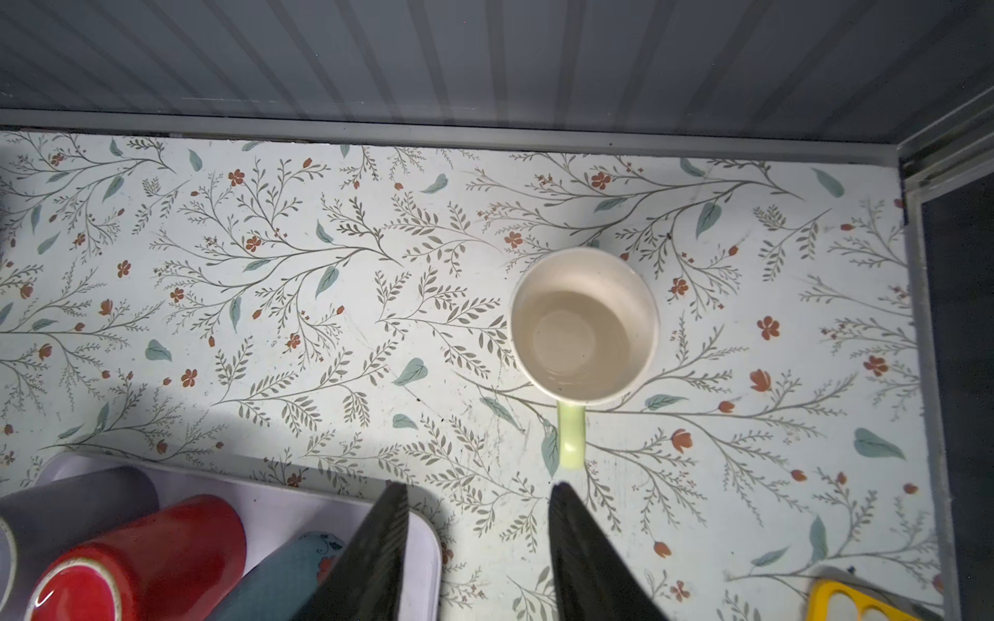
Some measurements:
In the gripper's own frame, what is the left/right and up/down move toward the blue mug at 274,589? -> left: 12.6cm and down: 16.0cm
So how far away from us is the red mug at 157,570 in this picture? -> approximately 22.4cm
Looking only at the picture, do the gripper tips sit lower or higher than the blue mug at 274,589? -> higher
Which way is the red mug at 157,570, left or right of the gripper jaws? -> left
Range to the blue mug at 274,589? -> approximately 21.7cm
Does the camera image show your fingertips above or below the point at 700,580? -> above
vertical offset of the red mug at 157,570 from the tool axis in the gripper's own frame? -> down: 15.8cm
